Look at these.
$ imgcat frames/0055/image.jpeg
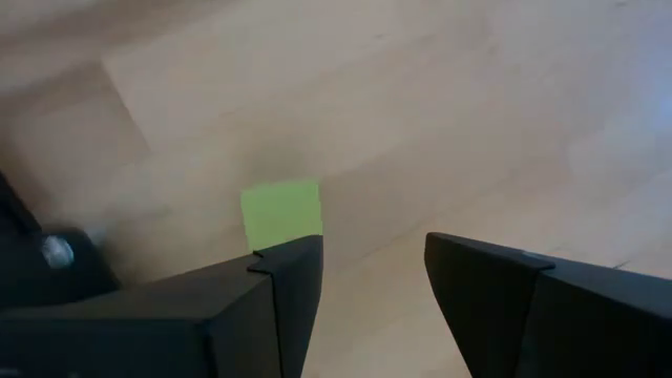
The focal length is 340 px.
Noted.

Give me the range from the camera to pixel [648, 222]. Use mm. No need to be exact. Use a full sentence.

The estimated depth of pixel [648, 222] from the camera is 241 mm.

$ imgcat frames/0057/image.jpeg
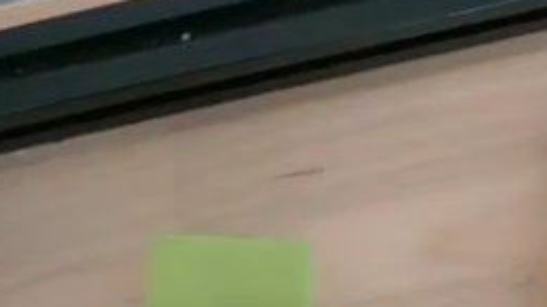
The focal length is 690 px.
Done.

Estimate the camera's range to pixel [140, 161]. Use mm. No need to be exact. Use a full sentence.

Pixel [140, 161] sits 149 mm from the camera.

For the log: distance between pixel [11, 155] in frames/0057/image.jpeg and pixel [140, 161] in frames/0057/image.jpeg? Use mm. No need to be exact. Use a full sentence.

Between pixel [11, 155] in frames/0057/image.jpeg and pixel [140, 161] in frames/0057/image.jpeg, the distance is 29 mm.

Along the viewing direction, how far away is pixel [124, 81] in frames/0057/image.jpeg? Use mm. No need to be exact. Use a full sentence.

The distance between the camera and pixel [124, 81] in frames/0057/image.jpeg comes out to 149 mm.

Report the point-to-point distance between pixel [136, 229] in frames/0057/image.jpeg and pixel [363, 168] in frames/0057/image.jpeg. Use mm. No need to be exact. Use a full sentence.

From pixel [136, 229] in frames/0057/image.jpeg to pixel [363, 168] in frames/0057/image.jpeg it is 51 mm.

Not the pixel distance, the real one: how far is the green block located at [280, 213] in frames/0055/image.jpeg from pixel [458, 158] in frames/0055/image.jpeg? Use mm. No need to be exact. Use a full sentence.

The straight-line distance between the green block located at [280, 213] in frames/0055/image.jpeg and pixel [458, 158] in frames/0055/image.jpeg is 107 mm.

